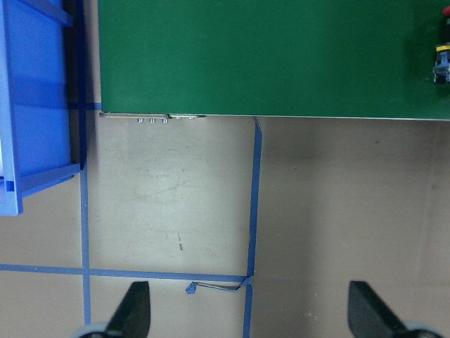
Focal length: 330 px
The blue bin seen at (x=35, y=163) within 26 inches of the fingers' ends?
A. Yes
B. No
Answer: A
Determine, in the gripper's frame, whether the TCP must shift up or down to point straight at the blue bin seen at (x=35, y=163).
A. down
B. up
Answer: B
